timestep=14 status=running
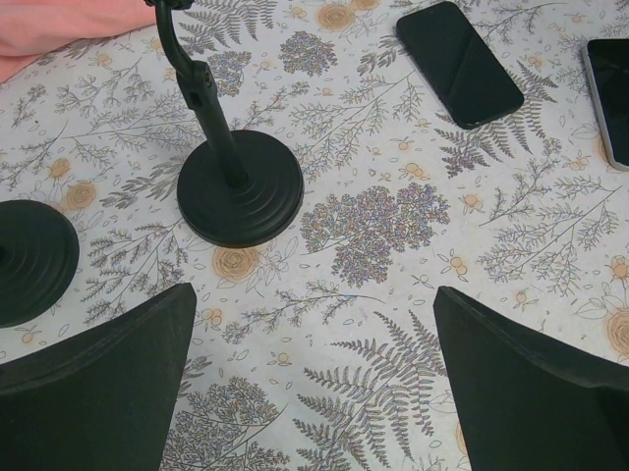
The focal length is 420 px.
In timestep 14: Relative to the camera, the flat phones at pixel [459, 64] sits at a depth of 41.9 centimetres.
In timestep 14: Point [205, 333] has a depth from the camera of 34.1 centimetres.
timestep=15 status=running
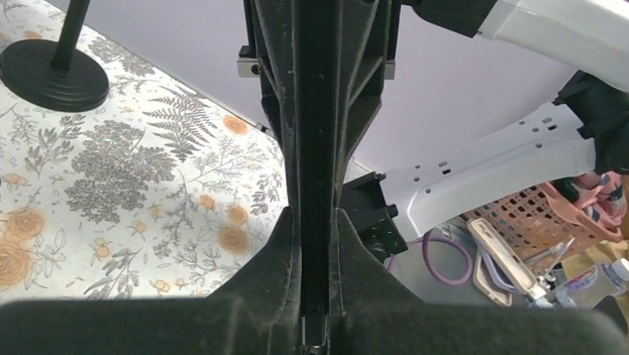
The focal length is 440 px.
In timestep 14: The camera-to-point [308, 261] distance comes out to 35.9 centimetres.
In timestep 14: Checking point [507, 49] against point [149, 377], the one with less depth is point [149, 377].
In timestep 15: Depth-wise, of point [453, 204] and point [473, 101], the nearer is point [453, 204].
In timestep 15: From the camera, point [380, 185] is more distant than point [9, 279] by 10.2 centimetres.
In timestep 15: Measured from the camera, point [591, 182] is 77.5 centimetres away.
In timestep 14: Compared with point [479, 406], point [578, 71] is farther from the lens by 31.3 centimetres.
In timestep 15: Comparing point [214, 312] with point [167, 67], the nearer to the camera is point [214, 312].
